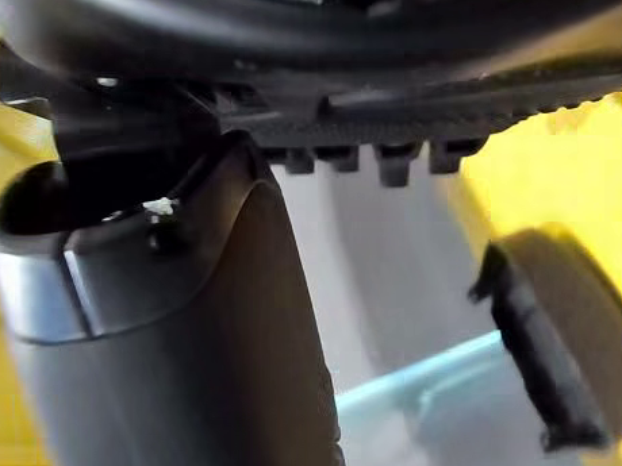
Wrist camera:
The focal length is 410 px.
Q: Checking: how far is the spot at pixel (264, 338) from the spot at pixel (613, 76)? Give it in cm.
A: It comes to 7.2 cm.
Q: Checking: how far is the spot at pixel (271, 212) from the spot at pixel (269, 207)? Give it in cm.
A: It comes to 0.1 cm.
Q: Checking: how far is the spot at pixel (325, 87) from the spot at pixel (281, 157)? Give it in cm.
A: It comes to 4.1 cm.
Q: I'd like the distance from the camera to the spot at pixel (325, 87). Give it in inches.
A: 2.3 in, roughly.
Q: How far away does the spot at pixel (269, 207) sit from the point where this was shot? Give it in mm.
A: 74 mm, roughly.
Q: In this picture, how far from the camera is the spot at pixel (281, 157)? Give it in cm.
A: About 9.9 cm.
